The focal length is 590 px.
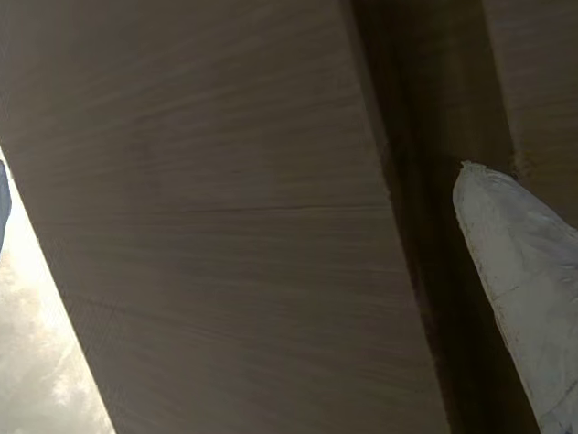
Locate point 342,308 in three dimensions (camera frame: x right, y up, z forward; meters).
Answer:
(0.015, -0.028, 0.186)

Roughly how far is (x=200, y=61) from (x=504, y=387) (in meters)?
0.13

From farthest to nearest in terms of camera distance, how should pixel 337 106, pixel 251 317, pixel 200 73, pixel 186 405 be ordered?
pixel 186 405 > pixel 251 317 > pixel 200 73 > pixel 337 106

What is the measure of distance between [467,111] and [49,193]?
0.789ft

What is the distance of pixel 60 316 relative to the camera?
0.57 meters

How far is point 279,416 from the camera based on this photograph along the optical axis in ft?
0.77

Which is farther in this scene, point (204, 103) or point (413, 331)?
point (204, 103)

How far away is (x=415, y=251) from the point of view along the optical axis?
16.3 centimetres

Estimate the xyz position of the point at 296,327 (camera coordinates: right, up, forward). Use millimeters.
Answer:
(2, -38, 207)

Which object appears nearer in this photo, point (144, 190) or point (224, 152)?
point (224, 152)

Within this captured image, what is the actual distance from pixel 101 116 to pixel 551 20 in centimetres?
17.7

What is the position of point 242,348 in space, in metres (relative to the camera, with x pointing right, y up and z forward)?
(-0.019, -0.052, 0.235)

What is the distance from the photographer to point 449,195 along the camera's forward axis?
151 mm

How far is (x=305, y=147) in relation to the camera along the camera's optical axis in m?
0.17

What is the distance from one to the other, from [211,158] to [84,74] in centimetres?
7.9

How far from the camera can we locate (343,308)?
0.19 metres

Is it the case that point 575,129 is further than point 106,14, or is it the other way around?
point 106,14

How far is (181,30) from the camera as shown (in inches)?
7.40

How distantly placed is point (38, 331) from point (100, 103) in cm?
38.9

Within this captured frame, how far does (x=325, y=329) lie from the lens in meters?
0.20

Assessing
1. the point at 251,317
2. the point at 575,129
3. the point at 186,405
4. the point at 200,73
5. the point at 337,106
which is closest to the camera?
the point at 575,129

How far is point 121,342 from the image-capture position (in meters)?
0.32

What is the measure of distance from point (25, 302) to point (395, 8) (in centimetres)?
50.6
